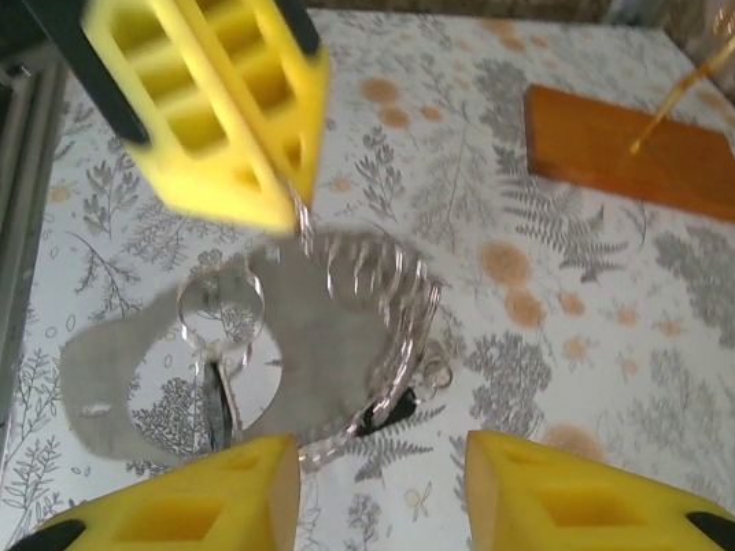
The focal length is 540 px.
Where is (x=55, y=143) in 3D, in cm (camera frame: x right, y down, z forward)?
(-23.7, -10.1, 40.4)

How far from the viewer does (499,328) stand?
0.372m

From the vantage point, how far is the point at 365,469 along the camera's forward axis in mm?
302

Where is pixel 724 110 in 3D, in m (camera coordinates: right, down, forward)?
(0.417, -0.192, 0.604)

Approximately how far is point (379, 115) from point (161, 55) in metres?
0.391

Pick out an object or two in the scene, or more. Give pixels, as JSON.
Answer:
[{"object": "keyring", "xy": [409, 343]}]

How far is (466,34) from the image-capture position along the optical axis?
1.964ft

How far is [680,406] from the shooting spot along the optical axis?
0.360 m

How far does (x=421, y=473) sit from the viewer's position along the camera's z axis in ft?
1.002

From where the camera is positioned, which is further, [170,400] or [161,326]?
[161,326]

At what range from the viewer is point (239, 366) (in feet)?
1.064

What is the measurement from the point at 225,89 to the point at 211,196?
0.078ft

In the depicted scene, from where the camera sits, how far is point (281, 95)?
0.128 meters

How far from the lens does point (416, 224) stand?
0.415 metres

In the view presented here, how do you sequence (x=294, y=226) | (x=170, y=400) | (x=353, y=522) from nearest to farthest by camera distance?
(x=294, y=226)
(x=353, y=522)
(x=170, y=400)

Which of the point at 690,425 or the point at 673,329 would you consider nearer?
the point at 690,425

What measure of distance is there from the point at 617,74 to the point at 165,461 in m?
0.611
